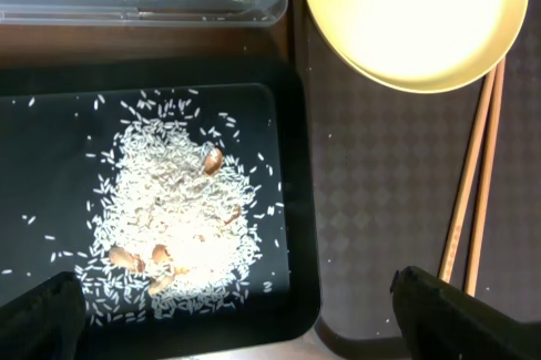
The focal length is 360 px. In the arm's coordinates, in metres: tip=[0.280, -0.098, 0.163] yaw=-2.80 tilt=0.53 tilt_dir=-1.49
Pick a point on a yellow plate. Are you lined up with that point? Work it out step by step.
Yellow plate: at (418, 20)
Where the gripper would land: (199, 220)
Error right in the picture ≈ 0.172 m
Error up in the picture ≈ 0.159 m
Picture right, in the arm's axes = (cos(yaw), sin(yaw)) = (cos(-2.80), sin(-2.80)) = (-0.942, -0.335)
Picture up, in the arm's axes = (-sin(yaw), cos(yaw)) = (0.335, -0.942)
Move = error right × picture right + error up × picture up = 0.172 × (-0.942, -0.335) + 0.159 × (0.335, -0.942) = (-0.109, -0.207) m
New position = tip + move = (0.280, -0.098) + (-0.109, -0.207) = (0.171, -0.305) m
Length of the move = √((-0.109)² + (-0.207)²) = 0.234 m
Lined up (within 0.02 m)? 0.234 ≥ 0.02, so no
